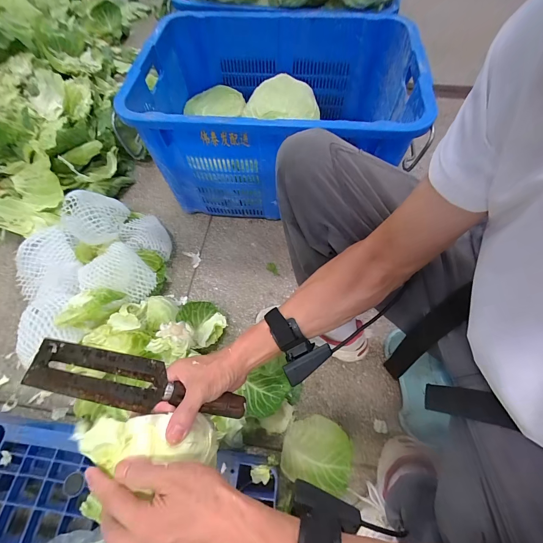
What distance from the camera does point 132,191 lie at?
39.53 inches

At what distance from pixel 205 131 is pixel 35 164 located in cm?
63.5

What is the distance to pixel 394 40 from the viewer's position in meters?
0.801

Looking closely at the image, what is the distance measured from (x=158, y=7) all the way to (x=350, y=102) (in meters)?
1.361

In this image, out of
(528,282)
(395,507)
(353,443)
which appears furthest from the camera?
(353,443)

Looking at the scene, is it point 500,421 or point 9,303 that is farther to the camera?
point 9,303

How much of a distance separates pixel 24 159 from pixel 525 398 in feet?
4.227

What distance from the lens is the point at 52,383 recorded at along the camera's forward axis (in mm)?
317

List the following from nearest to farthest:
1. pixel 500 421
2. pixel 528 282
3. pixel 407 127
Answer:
pixel 528 282 < pixel 500 421 < pixel 407 127

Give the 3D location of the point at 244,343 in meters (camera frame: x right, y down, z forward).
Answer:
(-0.035, 0.094, 0.375)

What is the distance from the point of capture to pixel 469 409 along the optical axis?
33.0cm

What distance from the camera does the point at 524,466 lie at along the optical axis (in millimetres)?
279

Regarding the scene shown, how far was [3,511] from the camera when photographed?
0.492 meters

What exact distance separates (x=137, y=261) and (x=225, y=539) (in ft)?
2.060

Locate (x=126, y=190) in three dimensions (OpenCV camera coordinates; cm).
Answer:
(-50.5, -28.2, 101.1)

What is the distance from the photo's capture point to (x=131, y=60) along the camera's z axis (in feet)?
4.561

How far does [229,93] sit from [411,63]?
49.6cm

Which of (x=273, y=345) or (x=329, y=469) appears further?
(x=329, y=469)

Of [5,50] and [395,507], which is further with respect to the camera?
[5,50]

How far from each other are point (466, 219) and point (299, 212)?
20.7 centimetres

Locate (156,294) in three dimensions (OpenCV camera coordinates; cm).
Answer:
(-31.1, 6.2, 78.4)

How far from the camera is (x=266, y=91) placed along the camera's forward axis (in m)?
0.778

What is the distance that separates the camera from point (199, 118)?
1.922 feet
